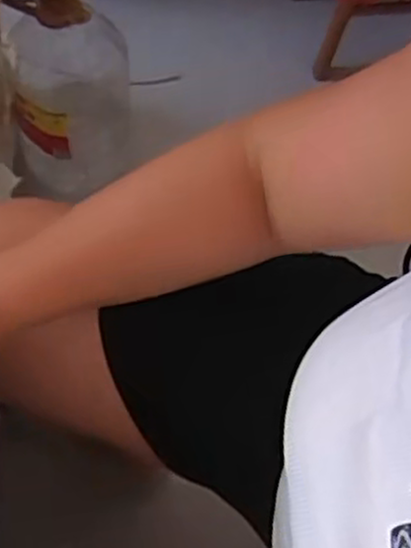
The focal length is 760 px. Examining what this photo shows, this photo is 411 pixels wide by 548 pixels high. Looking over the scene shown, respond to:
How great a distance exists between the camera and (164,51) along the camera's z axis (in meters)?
1.36

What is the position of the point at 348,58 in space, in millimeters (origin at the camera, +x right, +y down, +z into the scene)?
(240, -364, 1280)

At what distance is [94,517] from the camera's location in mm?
957

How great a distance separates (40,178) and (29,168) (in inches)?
0.91

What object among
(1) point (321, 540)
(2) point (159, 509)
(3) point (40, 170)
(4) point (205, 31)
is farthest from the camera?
(4) point (205, 31)

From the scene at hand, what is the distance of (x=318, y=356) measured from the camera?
1.363ft

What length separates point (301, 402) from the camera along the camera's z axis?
40.9 centimetres

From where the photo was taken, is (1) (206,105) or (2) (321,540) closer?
(2) (321,540)

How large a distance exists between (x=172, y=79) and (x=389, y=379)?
103.7 cm

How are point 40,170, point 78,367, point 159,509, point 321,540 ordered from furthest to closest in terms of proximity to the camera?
point 40,170 → point 159,509 → point 78,367 → point 321,540

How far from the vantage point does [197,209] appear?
0.46 metres

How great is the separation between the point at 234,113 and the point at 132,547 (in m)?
0.71

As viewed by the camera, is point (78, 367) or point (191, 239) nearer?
point (191, 239)

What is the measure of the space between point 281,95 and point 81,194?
0.43 metres

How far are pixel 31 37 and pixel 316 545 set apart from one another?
85.2cm

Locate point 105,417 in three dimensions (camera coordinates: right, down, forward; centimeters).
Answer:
(-7.8, 11.0, 58.9)

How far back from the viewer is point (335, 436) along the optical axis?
1.241ft

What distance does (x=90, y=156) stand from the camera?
1149 millimetres

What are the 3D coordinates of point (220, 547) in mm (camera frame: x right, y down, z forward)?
(18, 332, 939)

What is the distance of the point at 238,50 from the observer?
1.38 metres

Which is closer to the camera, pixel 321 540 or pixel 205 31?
pixel 321 540

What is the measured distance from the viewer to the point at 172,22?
1.38 metres

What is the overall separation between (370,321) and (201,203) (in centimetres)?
12.5
